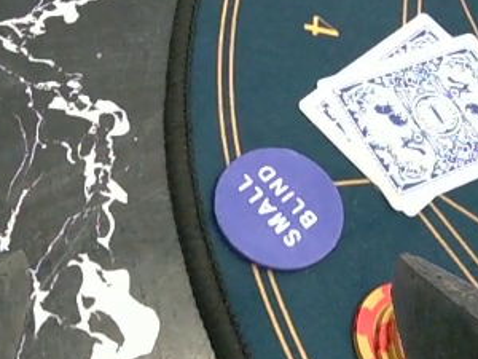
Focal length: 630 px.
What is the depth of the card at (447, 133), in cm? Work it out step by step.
Physical size ≈ 6.2 cm
Edge pixels: (409, 56), (471, 181)
Size in pixels = √((471 - 409)² + (181 - 56)²) = 140 px
Distance from the camera = focal length · physical size / size in pixels = 630 · 6.2 / 140 = 27.9 cm
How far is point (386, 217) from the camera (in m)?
0.235
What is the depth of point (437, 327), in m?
0.123
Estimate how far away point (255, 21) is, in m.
0.269
